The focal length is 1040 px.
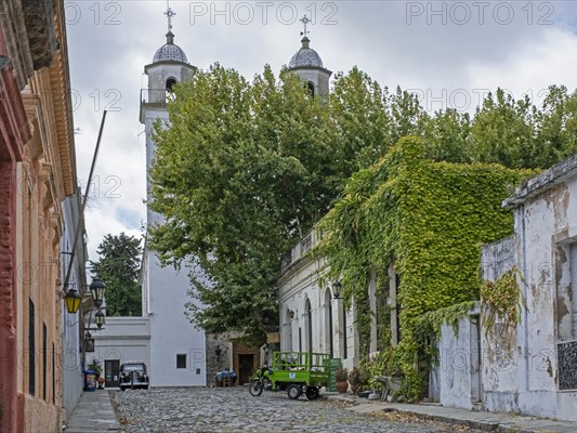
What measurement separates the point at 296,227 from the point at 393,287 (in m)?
13.5

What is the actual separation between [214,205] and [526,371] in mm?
21066

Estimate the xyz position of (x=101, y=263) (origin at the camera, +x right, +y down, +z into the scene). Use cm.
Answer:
(-1404, 353, 7835)

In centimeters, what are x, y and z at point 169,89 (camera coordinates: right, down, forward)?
(-675, -721, 5923)

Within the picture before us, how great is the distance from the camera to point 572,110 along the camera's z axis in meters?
37.3

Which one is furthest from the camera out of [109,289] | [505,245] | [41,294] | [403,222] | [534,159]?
[109,289]

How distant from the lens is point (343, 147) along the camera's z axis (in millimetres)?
37581

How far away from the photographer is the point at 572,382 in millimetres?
16455

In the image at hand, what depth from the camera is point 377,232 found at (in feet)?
90.9

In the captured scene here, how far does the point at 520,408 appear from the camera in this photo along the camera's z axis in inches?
729

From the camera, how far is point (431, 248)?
25.2 m

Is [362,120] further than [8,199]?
Yes

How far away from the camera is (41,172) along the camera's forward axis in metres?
13.5

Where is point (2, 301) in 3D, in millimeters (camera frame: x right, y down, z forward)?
(-2359, 701, 8633)

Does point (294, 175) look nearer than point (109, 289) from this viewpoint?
Yes

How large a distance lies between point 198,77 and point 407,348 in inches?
708

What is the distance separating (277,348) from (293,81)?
38.9ft

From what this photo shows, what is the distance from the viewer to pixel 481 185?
2545 cm

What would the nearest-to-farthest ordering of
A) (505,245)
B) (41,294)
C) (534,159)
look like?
(41,294)
(505,245)
(534,159)

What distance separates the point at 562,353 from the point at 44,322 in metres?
8.24

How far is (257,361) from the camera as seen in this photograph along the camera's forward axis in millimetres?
59076

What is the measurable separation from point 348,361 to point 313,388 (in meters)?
2.12

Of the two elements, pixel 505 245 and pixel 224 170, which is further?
pixel 224 170
